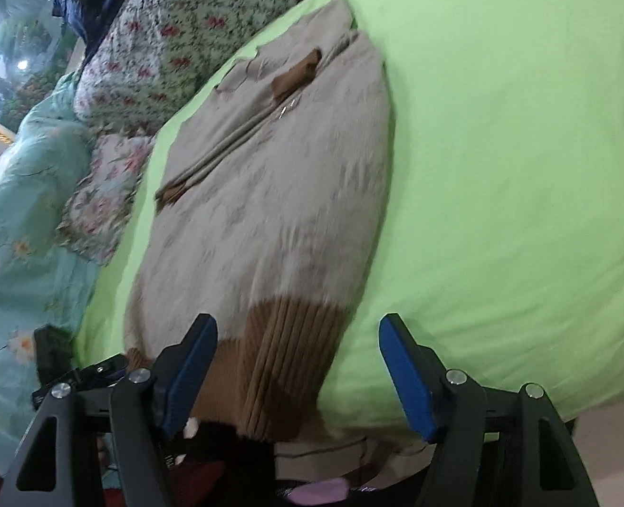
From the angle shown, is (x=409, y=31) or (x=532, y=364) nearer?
(x=532, y=364)

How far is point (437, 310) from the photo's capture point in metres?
0.11

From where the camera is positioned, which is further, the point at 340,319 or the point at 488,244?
the point at 340,319

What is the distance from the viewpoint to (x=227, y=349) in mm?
229

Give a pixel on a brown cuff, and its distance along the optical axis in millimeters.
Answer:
(297,73), 314 millimeters

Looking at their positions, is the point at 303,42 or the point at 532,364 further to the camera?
the point at 303,42

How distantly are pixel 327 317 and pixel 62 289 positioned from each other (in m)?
0.84

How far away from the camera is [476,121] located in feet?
0.45

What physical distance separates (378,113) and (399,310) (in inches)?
5.13

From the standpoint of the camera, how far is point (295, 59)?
37.5 cm

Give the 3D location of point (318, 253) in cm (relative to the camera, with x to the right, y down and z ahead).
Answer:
(0.3, 0.0, 15.1)

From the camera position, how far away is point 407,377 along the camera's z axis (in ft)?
0.28

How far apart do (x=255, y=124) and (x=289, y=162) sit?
146 millimetres

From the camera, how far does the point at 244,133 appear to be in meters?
0.37

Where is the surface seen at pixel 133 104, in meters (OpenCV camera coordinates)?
(-0.528, -0.443, 0.672)

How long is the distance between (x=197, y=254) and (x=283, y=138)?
16.5cm

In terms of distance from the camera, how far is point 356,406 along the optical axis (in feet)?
0.41

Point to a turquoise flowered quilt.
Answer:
[10,233]

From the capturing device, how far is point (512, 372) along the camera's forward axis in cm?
8.3
